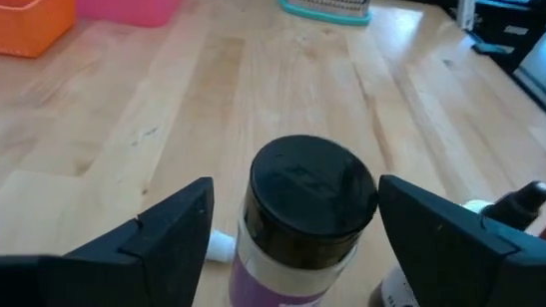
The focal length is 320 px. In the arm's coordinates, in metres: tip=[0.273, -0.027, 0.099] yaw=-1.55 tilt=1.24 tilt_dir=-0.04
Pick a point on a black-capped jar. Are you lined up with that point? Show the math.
Black-capped jar: pixel (306, 217)
Where the gripper would land if lowered vertically: (294, 187)
Offset right in the image ≈ 0.001 m
Offset up in the image ≈ -0.019 m
Image right, in the arm's axes = (cos(yaw), sin(yaw)) = (cos(-1.55), sin(-1.55)) = (0.021, -1.000)
Image up, in the arm's axes = (-sin(yaw), cos(yaw)) = (1.000, 0.021)
Move = offset right × image right + offset up × image up = 0.001 × (0.021, -1.000) + (-0.019) × (1.000, 0.021) = (-0.019, -0.001) m
Goal = tip + move = (0.273, -0.027) + (-0.019, -0.001) = (0.254, -0.028) m
Length of the move = √((-0.019)² + (-0.001)²) = 0.019 m
Lined up (within 0.02 m)? 0.019 < 0.02, so yes
